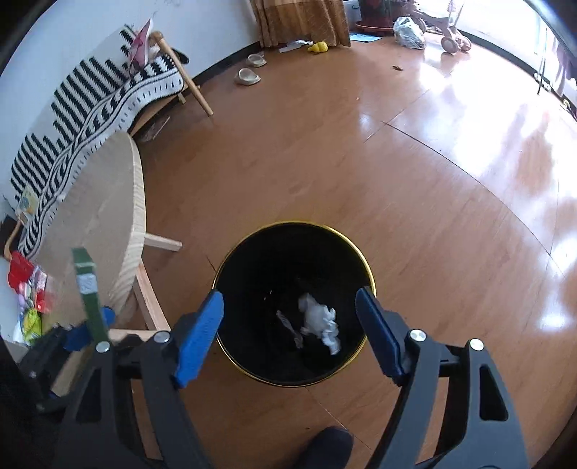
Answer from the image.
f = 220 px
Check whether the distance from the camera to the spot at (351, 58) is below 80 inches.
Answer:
yes
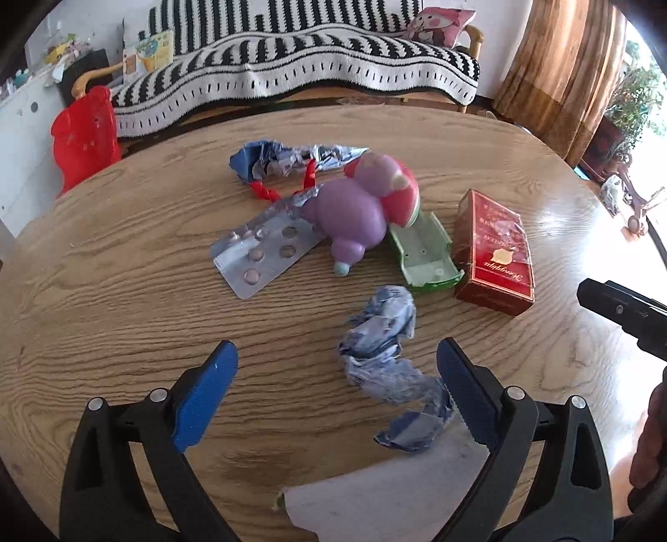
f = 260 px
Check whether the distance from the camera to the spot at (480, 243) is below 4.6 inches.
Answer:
no
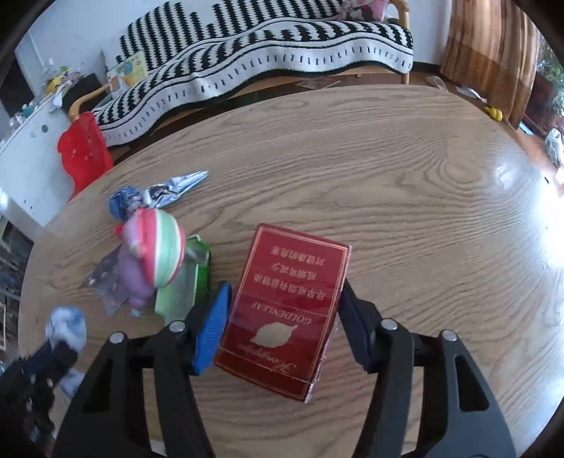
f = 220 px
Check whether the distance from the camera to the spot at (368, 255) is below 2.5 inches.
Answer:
no
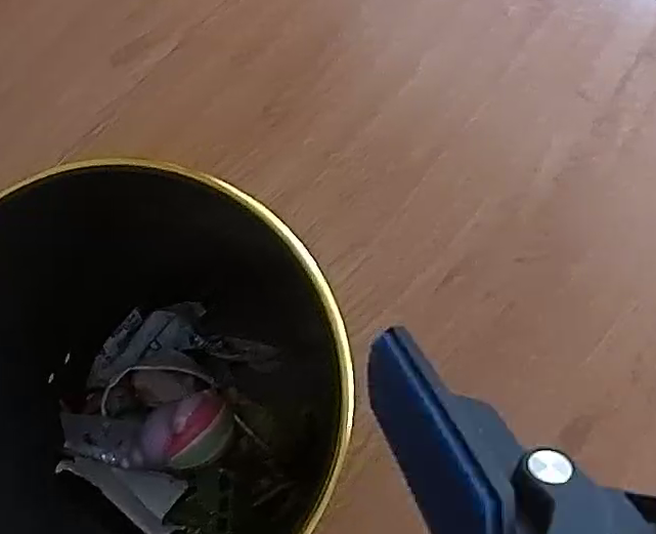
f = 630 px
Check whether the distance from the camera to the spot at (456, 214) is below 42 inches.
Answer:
yes
